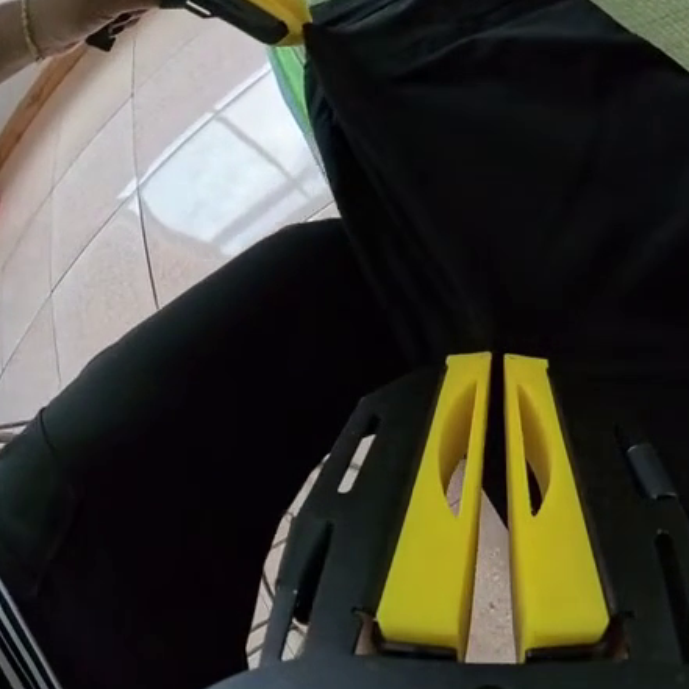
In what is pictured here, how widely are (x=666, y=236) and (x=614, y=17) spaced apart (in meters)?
0.36

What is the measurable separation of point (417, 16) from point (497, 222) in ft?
1.29

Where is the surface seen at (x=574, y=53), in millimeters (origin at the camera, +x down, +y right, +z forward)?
(-359, 243, 414)

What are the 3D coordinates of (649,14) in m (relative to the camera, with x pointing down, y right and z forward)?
(-0.475, 0.367, 0.407)

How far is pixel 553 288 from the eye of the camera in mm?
392

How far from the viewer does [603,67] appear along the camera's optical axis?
15.58 inches

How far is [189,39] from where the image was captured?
2.81m

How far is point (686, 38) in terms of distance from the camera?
377 millimetres

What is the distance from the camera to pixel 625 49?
1.271 ft

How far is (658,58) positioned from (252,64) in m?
2.61

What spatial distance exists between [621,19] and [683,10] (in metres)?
0.10

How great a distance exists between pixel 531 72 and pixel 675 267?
11.42 inches

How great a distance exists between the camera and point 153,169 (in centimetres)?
267.1

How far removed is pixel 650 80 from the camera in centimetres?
36.8

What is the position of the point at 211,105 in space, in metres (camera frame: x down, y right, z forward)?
(-1.417, -0.890, 2.515)

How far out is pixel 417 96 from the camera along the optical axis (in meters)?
0.50

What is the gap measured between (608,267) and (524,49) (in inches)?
12.03

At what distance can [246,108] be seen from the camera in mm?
2365

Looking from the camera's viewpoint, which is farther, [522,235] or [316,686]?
[522,235]
